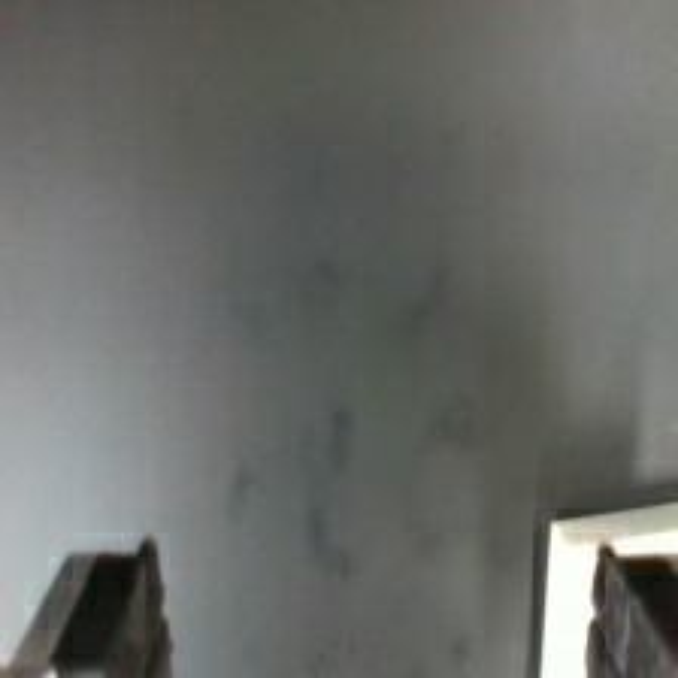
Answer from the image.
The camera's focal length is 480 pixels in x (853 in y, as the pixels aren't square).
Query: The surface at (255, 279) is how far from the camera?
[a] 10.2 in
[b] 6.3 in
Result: [b] 6.3 in
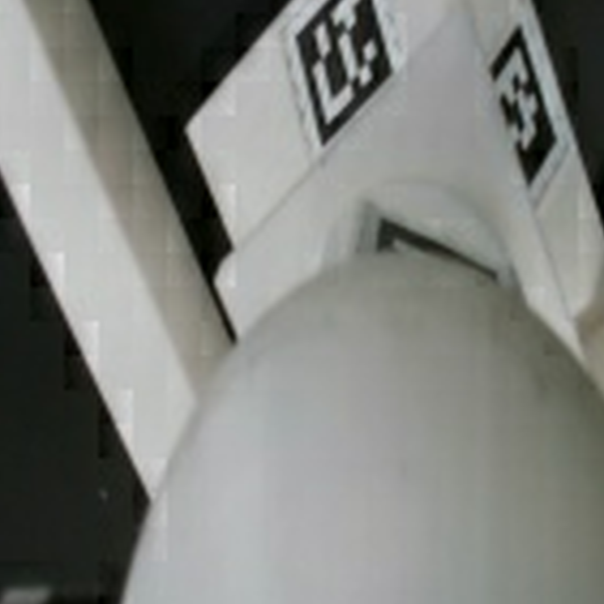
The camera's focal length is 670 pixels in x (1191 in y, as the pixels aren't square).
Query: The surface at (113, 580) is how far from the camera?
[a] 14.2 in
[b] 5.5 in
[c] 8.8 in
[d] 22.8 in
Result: [c] 8.8 in
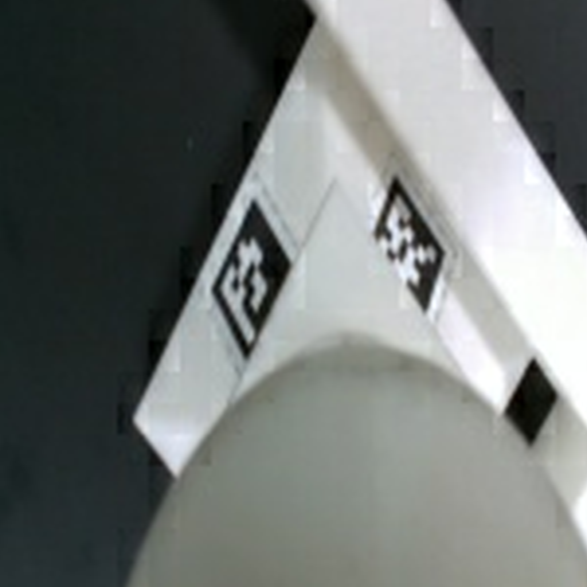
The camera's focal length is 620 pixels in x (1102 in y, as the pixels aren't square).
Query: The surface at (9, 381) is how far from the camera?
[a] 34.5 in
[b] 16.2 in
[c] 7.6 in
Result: [c] 7.6 in
